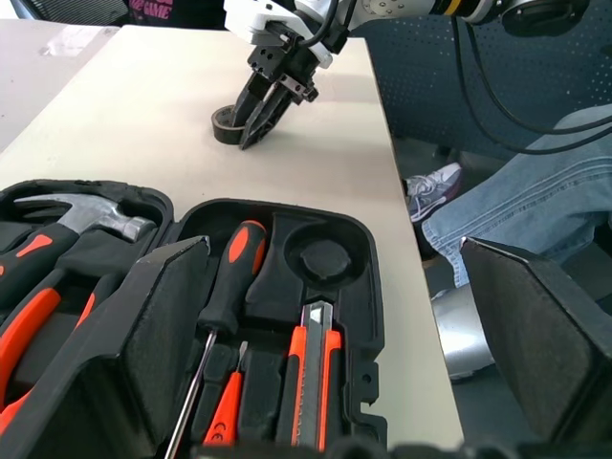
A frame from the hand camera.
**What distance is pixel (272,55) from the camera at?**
326 mm

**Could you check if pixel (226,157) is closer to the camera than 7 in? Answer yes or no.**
No

